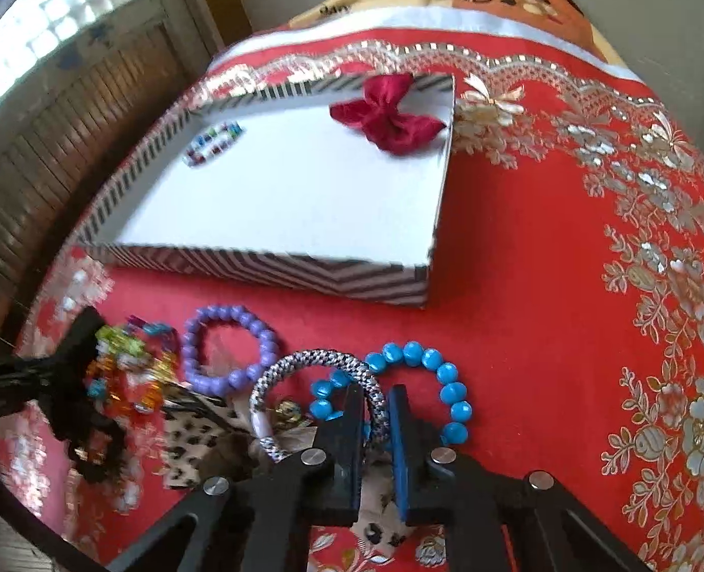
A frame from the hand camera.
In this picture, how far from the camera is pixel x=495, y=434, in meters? 0.117 m
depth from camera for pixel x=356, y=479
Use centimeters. 6.9 cm
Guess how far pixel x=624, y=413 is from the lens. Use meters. 0.103 m
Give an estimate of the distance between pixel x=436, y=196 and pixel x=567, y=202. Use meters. 0.096 m
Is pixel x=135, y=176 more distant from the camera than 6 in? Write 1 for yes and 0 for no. 1
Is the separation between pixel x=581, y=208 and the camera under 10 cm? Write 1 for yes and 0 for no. 0
